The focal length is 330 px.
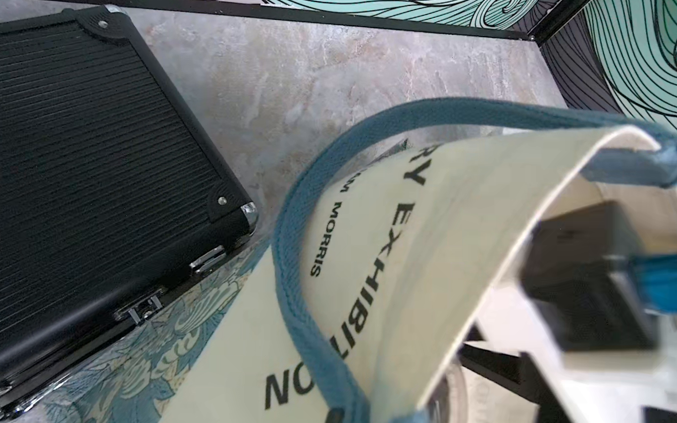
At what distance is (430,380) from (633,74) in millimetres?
795

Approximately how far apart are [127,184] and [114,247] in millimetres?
44

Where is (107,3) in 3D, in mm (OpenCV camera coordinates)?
(-239, -202, 377)

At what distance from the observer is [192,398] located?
152mm

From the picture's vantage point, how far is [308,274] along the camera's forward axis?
0.12 metres

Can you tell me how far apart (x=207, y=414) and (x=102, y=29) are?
281 mm

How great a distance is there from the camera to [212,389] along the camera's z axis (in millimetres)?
147

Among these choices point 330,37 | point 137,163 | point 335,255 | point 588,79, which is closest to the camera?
point 335,255

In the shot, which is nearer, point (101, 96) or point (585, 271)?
point (585, 271)

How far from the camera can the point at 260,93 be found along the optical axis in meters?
0.39

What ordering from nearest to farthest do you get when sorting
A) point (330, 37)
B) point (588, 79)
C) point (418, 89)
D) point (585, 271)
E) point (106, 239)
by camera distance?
point (585, 271) → point (106, 239) → point (330, 37) → point (418, 89) → point (588, 79)

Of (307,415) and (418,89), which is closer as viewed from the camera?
(307,415)

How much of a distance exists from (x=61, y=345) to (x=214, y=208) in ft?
0.40

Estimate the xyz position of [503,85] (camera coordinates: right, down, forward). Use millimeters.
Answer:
(297, -209, 587)

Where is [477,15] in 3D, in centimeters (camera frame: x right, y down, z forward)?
(26.3, -34.2, 62.8)

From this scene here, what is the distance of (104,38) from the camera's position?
0.908 feet

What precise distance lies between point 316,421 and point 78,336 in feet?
0.66

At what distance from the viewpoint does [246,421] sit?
4.90 inches

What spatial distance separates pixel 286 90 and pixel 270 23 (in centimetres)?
9.3

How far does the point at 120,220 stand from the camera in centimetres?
23.8

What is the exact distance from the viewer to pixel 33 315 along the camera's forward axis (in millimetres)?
204

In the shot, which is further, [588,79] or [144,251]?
[588,79]

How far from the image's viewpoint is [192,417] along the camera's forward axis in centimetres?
14.8
